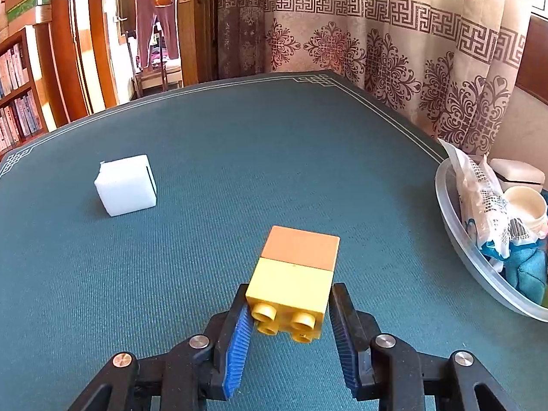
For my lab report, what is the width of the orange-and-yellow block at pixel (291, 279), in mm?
31 mm
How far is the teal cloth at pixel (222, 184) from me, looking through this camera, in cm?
25.9 cm
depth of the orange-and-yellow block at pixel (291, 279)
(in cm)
10.4 cm
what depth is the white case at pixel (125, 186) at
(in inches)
8.0 in
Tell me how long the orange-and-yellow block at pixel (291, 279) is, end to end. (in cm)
4.5 cm
